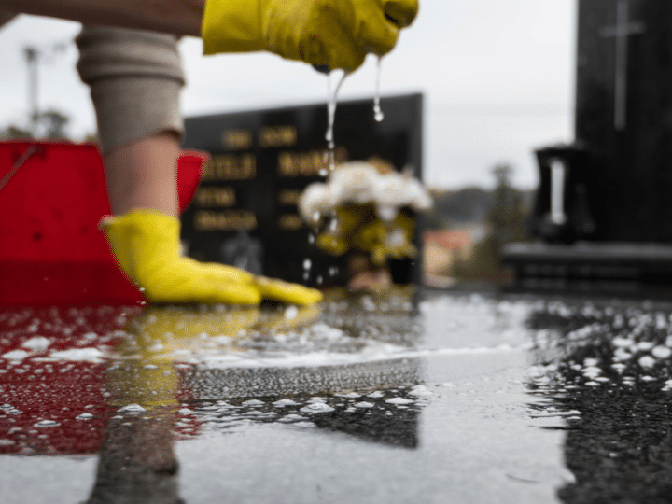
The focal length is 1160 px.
Q1. Find the distance between the red plastic bucket near [42, 222] and the flower arrangement near [366, 217]. (Unit: m)
A1. 1.0

Q2. Find the distance between the spot at [120, 111] and the spot at [643, 17]. (Unit: m)
A2. 1.8

Q3. Find the distance between the spot at [606, 203] and the spot at [3, 184]. (Unit: m)
A3. 1.7

Q4. At what distance from the camera does the red plastic bucket appear in m?
A4. 1.4

